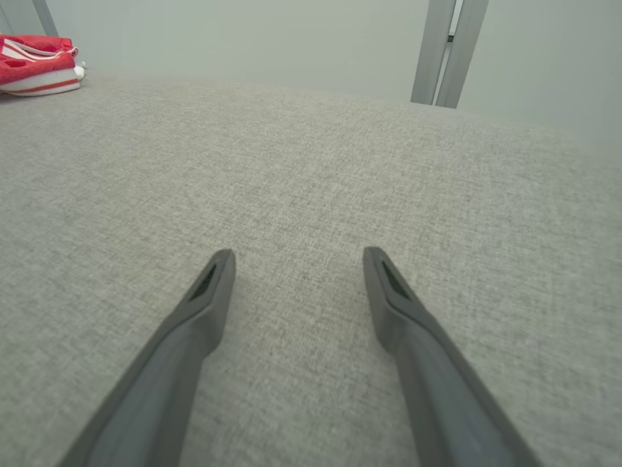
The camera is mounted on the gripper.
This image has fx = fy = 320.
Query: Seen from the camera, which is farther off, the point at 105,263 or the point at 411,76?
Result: the point at 411,76
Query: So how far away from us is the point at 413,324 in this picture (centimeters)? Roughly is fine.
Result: around 8 centimeters
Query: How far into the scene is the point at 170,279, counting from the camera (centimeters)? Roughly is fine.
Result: around 11 centimeters
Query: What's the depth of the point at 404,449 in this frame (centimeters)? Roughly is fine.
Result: around 7 centimeters
